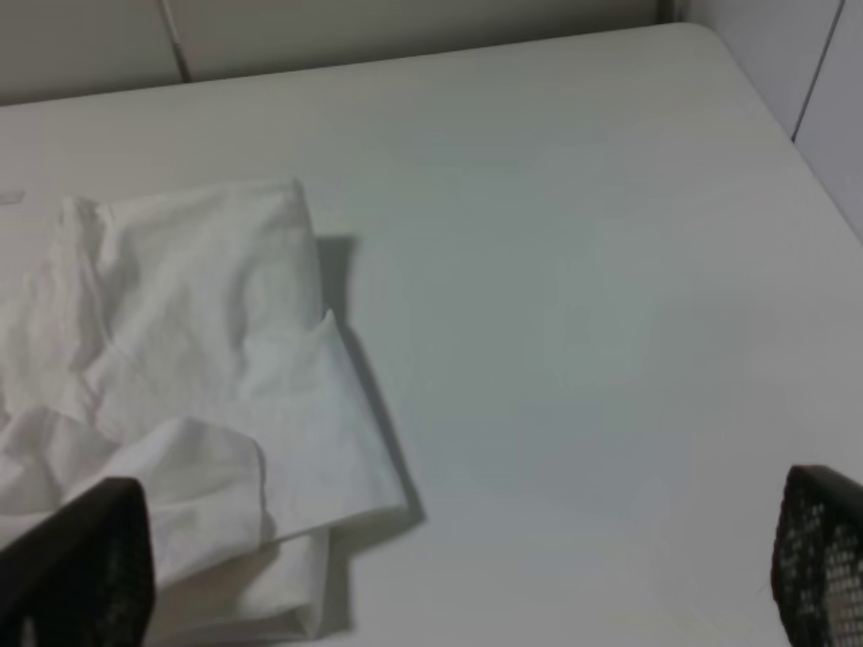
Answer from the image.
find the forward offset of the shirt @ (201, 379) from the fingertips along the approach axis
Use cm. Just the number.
30.9

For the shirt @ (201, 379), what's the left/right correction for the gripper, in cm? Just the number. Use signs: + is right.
-13.0

